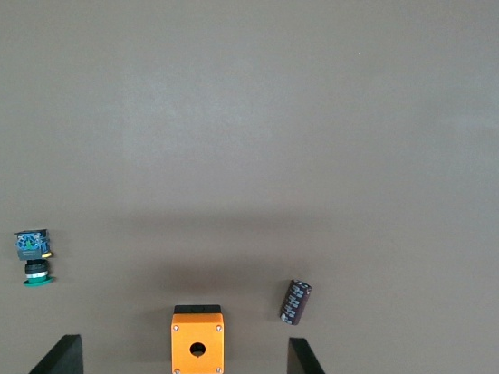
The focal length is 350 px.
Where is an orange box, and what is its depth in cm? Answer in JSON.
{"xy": [197, 328], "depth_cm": 48.1}
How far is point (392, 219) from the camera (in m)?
0.53
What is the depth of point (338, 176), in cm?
51.2
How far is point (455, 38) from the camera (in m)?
0.48
